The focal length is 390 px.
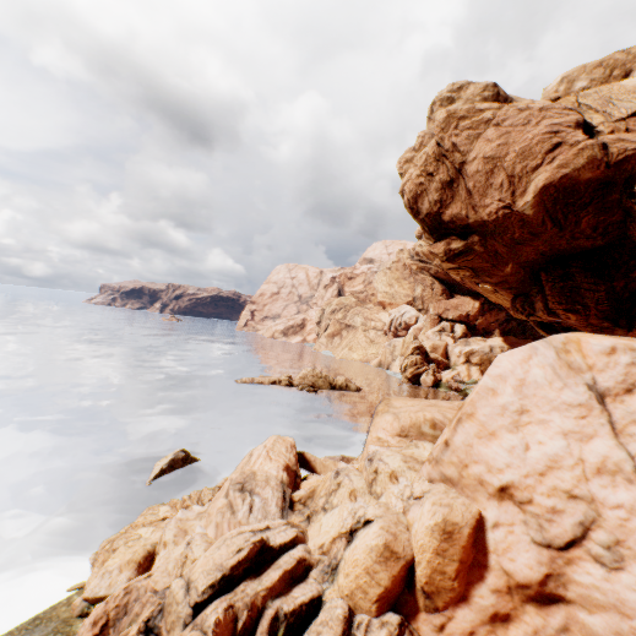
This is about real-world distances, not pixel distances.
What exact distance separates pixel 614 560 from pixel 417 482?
4040 mm

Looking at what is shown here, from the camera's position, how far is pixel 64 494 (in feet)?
68.2

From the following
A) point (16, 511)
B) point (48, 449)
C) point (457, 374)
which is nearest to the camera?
point (16, 511)

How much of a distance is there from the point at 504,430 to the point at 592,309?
3489 cm

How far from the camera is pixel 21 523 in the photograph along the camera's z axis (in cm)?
1800

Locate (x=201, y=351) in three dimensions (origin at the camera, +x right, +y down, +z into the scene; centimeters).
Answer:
(-2293, 645, 7832)

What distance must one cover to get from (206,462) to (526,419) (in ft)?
73.8

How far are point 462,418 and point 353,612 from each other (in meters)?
4.90

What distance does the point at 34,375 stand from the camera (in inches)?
1756

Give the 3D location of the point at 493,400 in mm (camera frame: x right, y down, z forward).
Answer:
(4173, 1940, 9323)

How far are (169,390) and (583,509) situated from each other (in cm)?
4275

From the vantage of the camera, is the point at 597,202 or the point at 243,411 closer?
the point at 597,202

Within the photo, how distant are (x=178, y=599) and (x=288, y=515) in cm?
362

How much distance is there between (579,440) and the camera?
8323 mm

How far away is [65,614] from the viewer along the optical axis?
13.1m

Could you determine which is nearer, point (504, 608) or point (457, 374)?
point (504, 608)

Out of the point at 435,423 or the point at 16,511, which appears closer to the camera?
the point at 435,423

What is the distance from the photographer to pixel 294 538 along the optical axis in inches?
408

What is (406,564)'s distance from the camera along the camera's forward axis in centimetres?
881

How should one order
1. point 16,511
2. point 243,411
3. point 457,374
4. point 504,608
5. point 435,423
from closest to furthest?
point 504,608, point 435,423, point 16,511, point 243,411, point 457,374

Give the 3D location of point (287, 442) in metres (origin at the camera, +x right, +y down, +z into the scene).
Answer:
(-1.09, 4.50, 14.40)

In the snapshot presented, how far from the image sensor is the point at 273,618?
339 inches

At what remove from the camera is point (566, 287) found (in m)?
37.5
